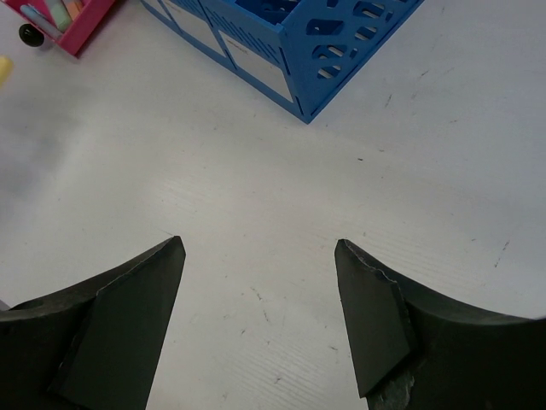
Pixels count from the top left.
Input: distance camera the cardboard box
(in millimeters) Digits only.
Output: cardboard box not visible
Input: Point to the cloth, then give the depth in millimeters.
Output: not in this picture
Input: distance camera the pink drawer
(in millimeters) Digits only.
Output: 463
